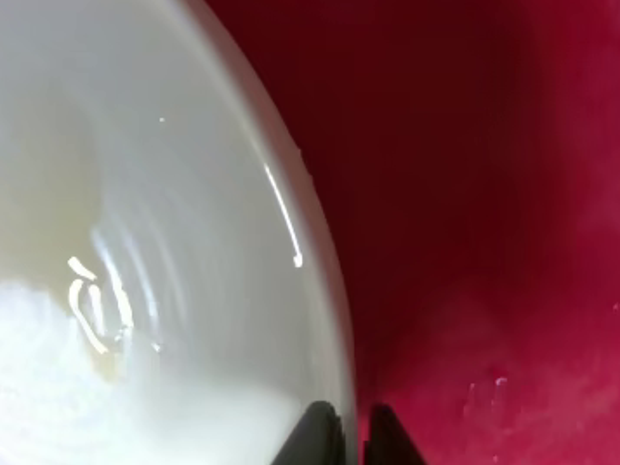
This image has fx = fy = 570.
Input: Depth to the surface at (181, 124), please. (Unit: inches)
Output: 4 in.
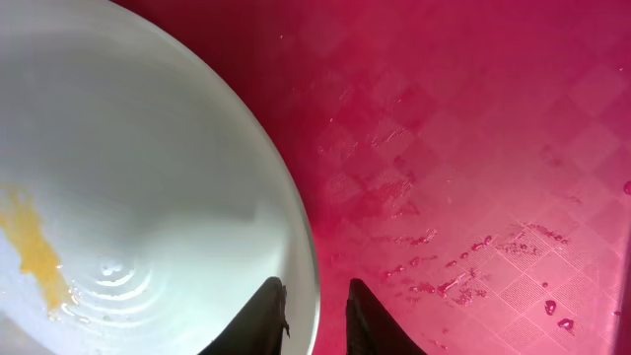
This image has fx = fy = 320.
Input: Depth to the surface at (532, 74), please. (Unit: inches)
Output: 4 in.
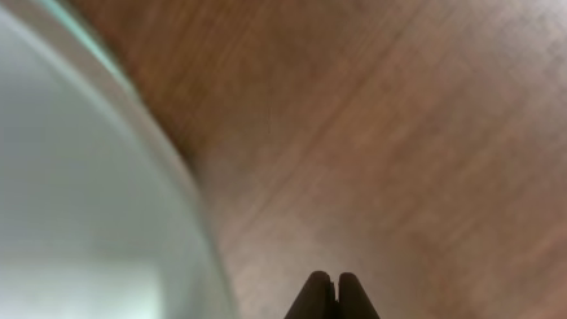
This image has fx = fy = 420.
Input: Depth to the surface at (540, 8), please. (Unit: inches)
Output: 4 in.
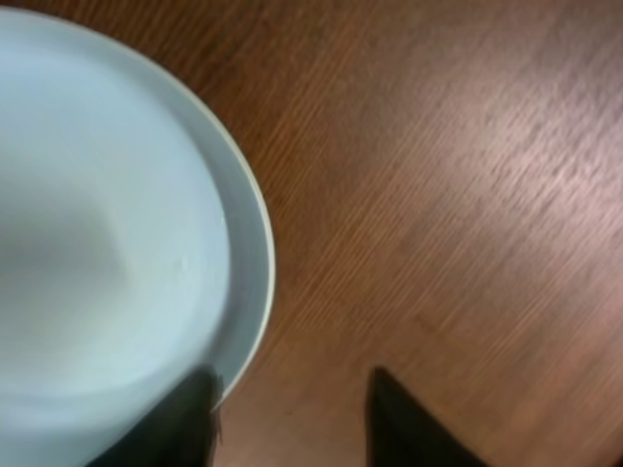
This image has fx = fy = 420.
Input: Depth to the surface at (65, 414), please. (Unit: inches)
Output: 7 in.
